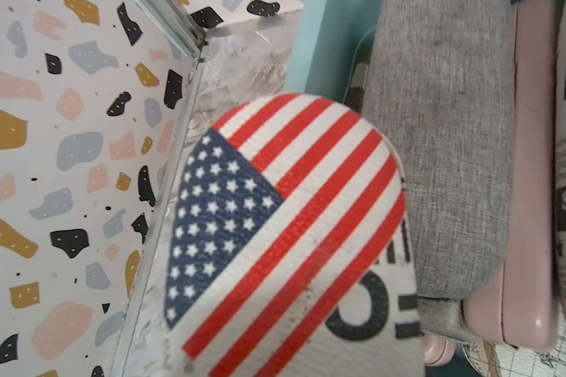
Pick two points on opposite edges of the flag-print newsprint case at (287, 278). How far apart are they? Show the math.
Actual size: about 5.4 cm
Endpoints: (167, 278), (414, 280)
Size in pixels = sqrt((414 - 167)^2 + (280 - 278)^2) = 247 px
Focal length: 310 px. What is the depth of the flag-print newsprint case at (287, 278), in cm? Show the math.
Depth = focal length * actual size / size in pixels = 310 * 5.4 / 247 = 6.8 cm
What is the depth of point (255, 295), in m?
0.07
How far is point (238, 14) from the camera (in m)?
0.45
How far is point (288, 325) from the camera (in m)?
0.07
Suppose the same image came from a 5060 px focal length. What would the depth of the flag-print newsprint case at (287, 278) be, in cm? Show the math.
Depth = focal length * actual size / size in pixels = 5060 * 5.4 / 247 = 110.6 cm
